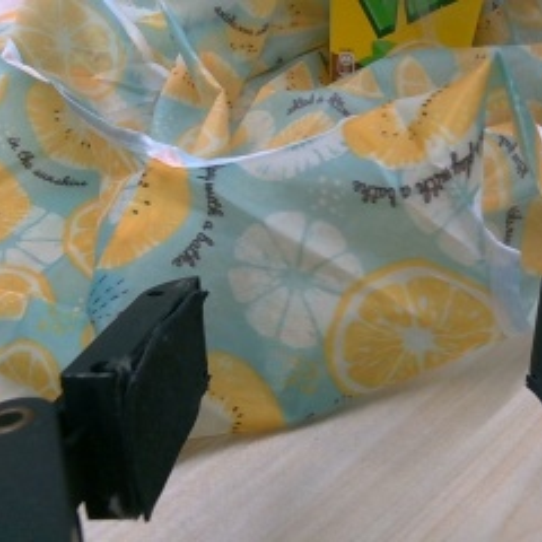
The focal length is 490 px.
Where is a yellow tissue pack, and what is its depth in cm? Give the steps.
Location: (373, 25)
Opposite edges: (330, 39), (470, 39)
Size in pixels = 470 - 330 = 140 px
Physical size ≈ 6.2 cm
Depth = focal length × physical size / size in pixels = 490 × 6.2 / 140 = 21.7 cm
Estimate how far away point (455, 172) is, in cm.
12.6
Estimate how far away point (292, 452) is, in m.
0.145
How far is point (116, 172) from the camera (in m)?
0.194
